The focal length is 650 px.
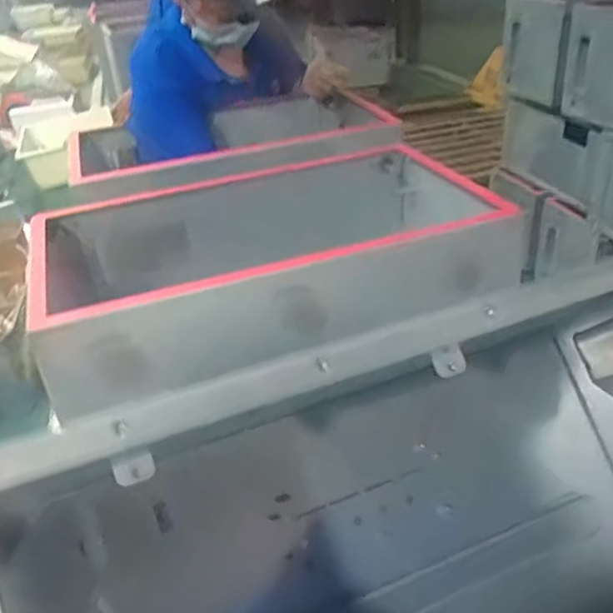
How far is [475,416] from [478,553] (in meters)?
0.132

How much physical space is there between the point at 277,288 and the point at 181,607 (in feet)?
0.981

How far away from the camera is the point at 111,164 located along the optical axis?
1.196m

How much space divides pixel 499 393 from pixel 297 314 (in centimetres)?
22.4

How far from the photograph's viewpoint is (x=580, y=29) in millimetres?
1827

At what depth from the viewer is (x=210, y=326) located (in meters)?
0.657

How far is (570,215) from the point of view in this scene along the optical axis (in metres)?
2.130

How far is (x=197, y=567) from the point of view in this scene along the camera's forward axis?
1.849 ft

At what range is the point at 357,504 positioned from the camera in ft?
1.963

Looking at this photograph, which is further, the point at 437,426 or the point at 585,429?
the point at 585,429

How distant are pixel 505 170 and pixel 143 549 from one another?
94.21 inches

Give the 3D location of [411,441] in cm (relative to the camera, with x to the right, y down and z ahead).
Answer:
(10.1, 13.1, 62.7)

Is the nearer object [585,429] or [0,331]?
[585,429]

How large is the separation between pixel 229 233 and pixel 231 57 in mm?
442

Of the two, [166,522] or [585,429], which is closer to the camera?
[166,522]

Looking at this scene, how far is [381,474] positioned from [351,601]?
11.4cm

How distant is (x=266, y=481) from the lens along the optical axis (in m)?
0.583

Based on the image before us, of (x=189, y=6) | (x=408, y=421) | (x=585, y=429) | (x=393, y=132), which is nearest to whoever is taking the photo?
(x=408, y=421)

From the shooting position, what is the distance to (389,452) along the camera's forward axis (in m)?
0.617

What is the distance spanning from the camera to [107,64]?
2.600 m

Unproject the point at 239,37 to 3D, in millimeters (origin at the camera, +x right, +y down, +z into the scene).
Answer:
(-118, -474, 1146)

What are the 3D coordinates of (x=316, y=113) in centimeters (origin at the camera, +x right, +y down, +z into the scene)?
(2.0, -37.3, 125.7)

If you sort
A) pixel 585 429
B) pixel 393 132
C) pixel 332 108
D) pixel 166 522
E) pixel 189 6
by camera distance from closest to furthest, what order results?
pixel 166 522
pixel 585 429
pixel 393 132
pixel 189 6
pixel 332 108
